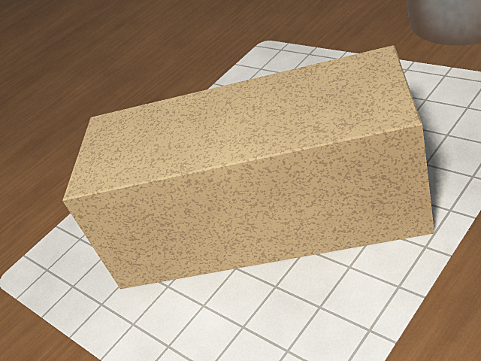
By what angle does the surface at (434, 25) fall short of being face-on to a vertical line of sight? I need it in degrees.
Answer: 89 deg
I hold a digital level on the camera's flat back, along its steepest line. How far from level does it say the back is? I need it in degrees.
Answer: 51 deg
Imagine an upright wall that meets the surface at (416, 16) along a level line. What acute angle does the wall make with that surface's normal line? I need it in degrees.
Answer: 89 deg
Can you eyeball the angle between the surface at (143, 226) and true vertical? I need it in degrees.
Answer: 0 deg
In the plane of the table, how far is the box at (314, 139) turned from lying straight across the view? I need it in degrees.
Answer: 1 deg
